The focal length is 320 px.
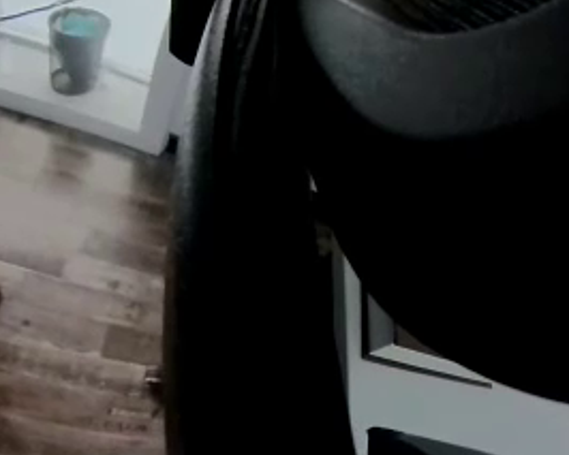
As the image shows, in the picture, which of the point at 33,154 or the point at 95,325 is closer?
the point at 95,325

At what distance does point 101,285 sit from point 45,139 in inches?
26.83

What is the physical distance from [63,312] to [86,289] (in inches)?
4.00

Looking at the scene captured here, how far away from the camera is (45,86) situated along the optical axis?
3.855 feet

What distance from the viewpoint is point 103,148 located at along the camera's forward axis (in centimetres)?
125.7

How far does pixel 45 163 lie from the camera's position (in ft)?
3.588

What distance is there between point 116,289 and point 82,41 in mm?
912

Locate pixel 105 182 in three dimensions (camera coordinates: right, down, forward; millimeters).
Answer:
(-679, -179, 1171)

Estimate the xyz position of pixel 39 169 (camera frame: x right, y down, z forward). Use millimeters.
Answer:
(-907, -228, 1066)

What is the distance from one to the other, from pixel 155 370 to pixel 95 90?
3.835 feet

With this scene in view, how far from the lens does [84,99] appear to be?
4.073 ft

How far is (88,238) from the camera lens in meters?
1.015

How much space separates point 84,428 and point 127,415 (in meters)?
0.120

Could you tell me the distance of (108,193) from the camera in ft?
3.773

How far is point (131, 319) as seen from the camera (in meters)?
0.929

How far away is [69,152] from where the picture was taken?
116.8 cm

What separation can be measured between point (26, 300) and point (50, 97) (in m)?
0.846

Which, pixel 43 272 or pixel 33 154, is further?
pixel 33 154

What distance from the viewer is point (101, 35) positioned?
1.073 meters

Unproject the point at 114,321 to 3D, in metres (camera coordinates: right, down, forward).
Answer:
(-0.519, 0.273, 0.904)
